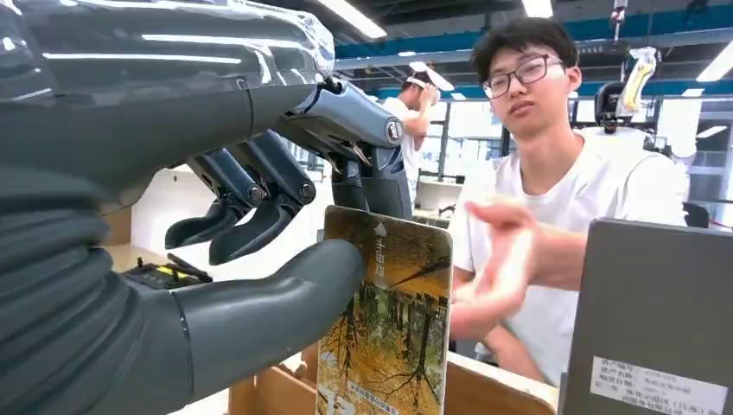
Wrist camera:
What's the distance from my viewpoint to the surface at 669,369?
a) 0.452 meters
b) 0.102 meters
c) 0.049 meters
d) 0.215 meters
d)
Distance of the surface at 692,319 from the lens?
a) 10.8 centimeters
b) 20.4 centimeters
b)
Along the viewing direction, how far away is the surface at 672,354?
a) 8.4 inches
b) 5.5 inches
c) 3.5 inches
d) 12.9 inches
a)
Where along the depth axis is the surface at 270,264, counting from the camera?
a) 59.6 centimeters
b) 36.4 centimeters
a)
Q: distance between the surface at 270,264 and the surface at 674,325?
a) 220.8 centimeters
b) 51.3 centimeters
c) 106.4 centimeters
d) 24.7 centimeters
b)
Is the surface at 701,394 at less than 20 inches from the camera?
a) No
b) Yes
b)
